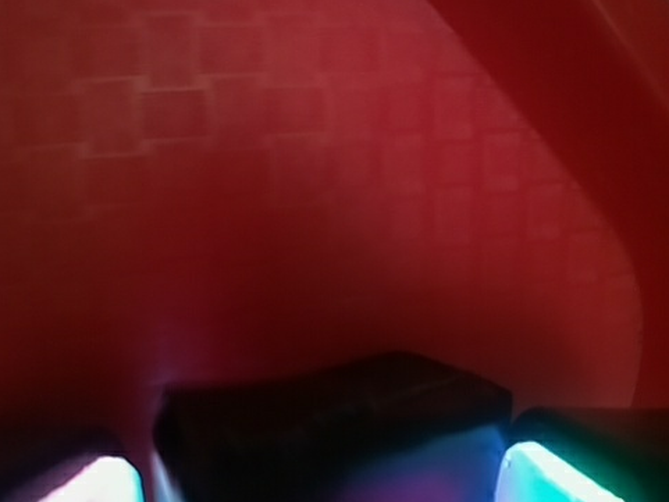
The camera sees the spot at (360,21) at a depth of 7.9 centimetres.
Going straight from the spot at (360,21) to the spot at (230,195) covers 3.6 centimetres.
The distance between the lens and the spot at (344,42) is 7.8 centimetres.
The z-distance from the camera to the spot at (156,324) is 7.4 centimetres.
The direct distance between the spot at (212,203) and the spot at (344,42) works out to 3.5 centimetres.
